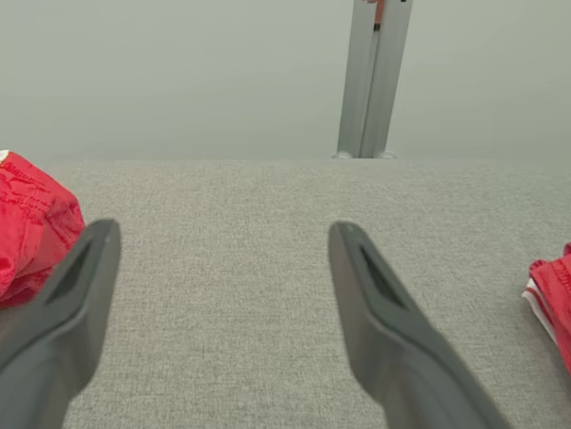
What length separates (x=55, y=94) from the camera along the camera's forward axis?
2.435 ft

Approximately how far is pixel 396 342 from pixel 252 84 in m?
0.726

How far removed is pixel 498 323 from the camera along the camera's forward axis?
1.065 ft

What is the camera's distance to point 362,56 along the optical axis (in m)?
0.775

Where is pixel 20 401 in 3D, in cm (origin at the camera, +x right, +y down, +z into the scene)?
(-3.5, 2.5, 6.4)

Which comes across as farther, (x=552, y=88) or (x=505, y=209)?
(x=552, y=88)

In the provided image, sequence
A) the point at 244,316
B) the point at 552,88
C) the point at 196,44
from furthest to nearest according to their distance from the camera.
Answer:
the point at 552,88 > the point at 196,44 > the point at 244,316

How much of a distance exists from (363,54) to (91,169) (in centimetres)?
45.9

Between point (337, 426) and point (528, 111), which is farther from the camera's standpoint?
point (528, 111)

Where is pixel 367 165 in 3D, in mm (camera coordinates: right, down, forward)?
(75, -46, 504)

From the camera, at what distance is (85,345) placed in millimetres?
79

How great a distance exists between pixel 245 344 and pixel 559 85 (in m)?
0.737

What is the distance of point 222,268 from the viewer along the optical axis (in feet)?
1.141

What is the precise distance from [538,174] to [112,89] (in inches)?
22.23

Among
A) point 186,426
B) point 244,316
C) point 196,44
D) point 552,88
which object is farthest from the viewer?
point 552,88

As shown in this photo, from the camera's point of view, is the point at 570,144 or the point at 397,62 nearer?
the point at 397,62

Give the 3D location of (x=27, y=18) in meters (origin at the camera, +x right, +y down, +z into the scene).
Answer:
(-0.362, -0.278, 0.680)

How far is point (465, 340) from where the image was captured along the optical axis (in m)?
0.311

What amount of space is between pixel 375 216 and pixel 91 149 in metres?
0.544

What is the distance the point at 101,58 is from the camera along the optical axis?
72.3 centimetres

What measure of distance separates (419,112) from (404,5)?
0.163m

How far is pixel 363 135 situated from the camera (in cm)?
84.2

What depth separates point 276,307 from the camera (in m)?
0.321
